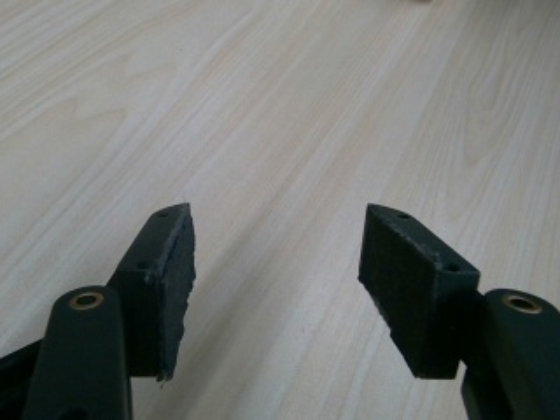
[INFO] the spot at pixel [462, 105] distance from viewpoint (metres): 0.251
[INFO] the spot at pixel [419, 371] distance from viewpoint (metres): 0.080
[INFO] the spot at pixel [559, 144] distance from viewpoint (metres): 0.260
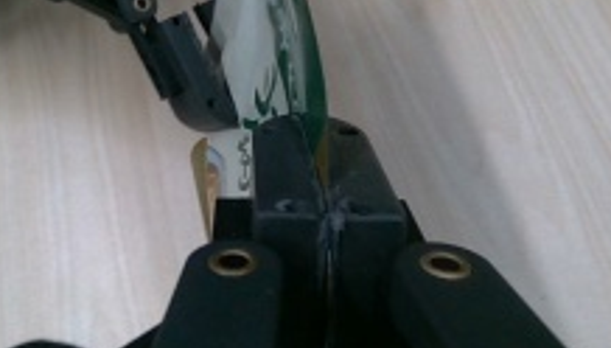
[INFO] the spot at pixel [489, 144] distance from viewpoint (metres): 0.266
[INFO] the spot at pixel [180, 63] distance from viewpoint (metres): 0.180
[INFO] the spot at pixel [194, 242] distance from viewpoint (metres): 0.259
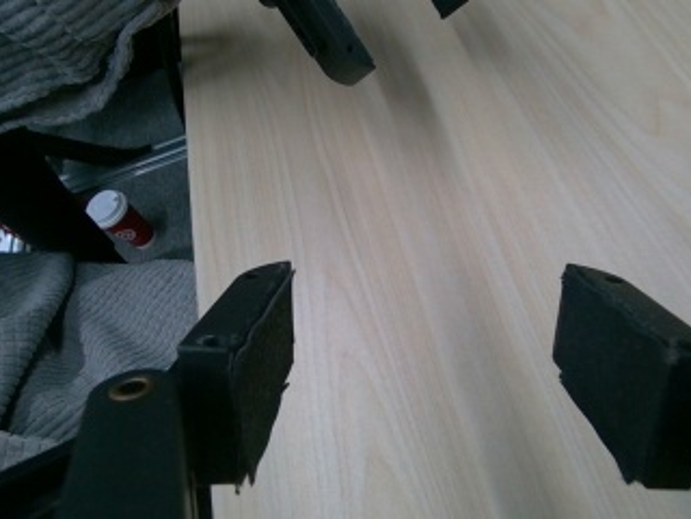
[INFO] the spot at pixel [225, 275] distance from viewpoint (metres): 0.244
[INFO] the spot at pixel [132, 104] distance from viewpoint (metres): 1.368
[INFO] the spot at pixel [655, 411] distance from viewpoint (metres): 0.067
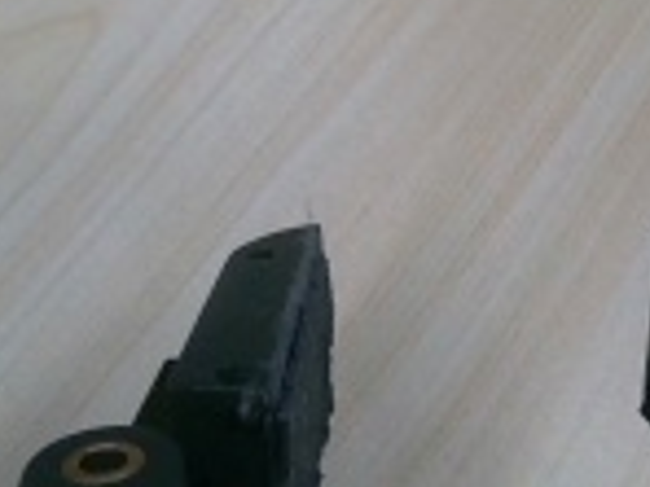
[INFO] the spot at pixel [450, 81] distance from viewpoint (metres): 0.195
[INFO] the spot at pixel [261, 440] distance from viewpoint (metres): 0.073
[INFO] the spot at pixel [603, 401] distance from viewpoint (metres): 0.168
